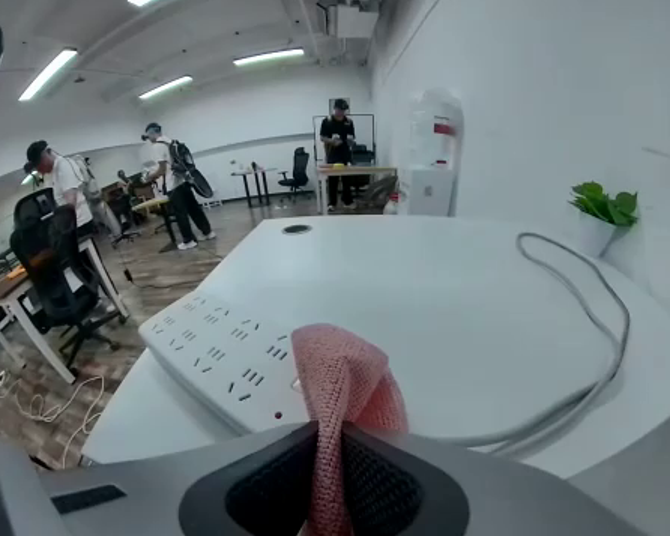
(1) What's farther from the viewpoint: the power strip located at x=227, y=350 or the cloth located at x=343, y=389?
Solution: The power strip
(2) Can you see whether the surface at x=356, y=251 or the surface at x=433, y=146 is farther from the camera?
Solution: The surface at x=433, y=146
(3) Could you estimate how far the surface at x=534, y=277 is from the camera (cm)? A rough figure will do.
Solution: 31 cm
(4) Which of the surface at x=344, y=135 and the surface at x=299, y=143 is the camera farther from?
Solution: The surface at x=299, y=143
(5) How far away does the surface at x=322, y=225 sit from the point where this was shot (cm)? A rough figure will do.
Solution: 55 cm
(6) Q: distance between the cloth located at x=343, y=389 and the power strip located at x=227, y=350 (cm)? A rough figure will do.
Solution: 11 cm
